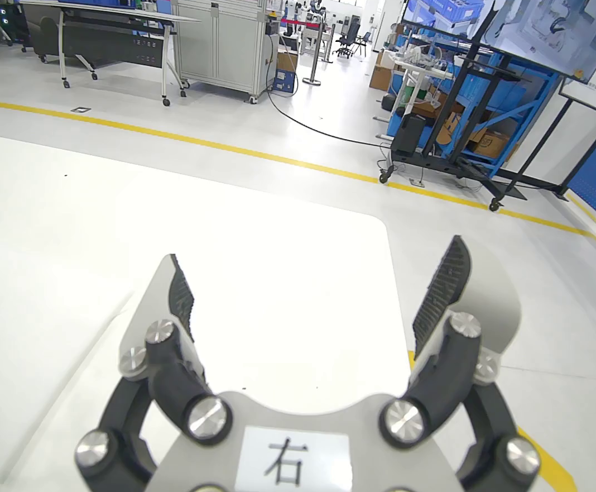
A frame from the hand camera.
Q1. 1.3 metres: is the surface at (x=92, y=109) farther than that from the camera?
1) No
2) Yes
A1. 2

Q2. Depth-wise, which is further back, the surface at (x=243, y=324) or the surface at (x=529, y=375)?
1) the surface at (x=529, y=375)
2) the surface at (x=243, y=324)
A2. 1

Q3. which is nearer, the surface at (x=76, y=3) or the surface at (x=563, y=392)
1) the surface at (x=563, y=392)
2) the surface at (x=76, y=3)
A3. 1

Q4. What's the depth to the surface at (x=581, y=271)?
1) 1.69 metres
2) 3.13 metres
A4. 1

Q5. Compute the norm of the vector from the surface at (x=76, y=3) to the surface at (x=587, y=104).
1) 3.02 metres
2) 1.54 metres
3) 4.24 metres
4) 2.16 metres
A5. 3

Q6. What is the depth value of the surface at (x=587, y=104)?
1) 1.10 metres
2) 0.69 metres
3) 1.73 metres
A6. 3

